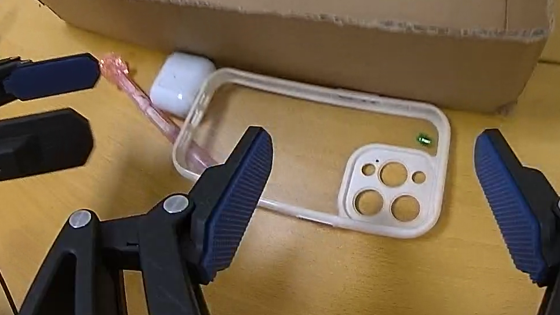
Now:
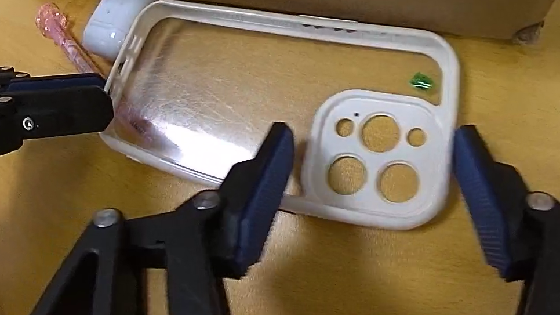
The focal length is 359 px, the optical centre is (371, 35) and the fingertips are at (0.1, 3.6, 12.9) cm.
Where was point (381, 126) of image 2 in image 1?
[394, 169]
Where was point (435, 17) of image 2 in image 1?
[435, 94]
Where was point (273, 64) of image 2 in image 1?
[314, 122]
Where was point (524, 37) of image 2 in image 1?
[502, 111]
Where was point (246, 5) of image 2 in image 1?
[291, 77]
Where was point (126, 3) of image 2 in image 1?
[190, 70]
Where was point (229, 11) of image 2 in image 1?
[278, 81]
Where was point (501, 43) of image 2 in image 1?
[484, 114]
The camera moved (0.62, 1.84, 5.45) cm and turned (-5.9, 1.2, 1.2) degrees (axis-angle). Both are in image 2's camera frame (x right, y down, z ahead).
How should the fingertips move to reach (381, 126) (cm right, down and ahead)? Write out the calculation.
Same point in image 1: (394, 169)
Lens distortion: small
With the camera's turn undone = (394, 169) rotated by (5.9, -1.2, -1.2) degrees = (388, 128)
Disparity in x = 388 - 381 = 7 px, too small to triangulate
Depth: about 13.1 cm
Right of the camera = (x - centre x) * depth / focal length = (381 - 371) * 13.1 / 359 = 0.4 cm
Down from the camera = (y - centre y) * depth / focal length = (126 - 35) * 13.1 / 359 = 3.3 cm
Offset = (right, down, depth) - fingertips = (0.4, 3.3, 13.1) - (0.1, 3.6, 12.9) = (0.3, -0.3, 0.2) cm
Would the fingertips close on that exact spot? yes
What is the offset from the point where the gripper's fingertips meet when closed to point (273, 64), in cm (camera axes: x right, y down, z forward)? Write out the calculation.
Same point in image 1: (314, 122)
Lens distortion: small
With the camera's turn undone = (314, 122) rotated by (5.9, -1.2, -1.2) degrees = (309, 85)
Disparity in x = 309 - 273 = 36 px
Pixels from centre = 309 - 371 = -62 px
Depth = (focal length * move right - pixels from centre * move ahead) / disparity = (359 * 0.62 - (-62) * 5.45) / 36 = (222.58 - (-337.9)) / 36 = 560.48 / 36 = 15.6 cm
Right of the camera = (x - centre x) * depth / focal length = (273 - 371) * 15.6 / 359 = -4.3 cm
Down from the camera = (y - centre y) * depth / focal length = (64 - 35) * 15.6 / 359 = 1.3 cm
Offset = (right, down, depth) - fingertips = (-4.3, 1.3, 15.6) - (0.1, 3.6, 12.9) = (-4.4, -2.3, 2.7) cm
Would the fingertips close on that exact spot? no
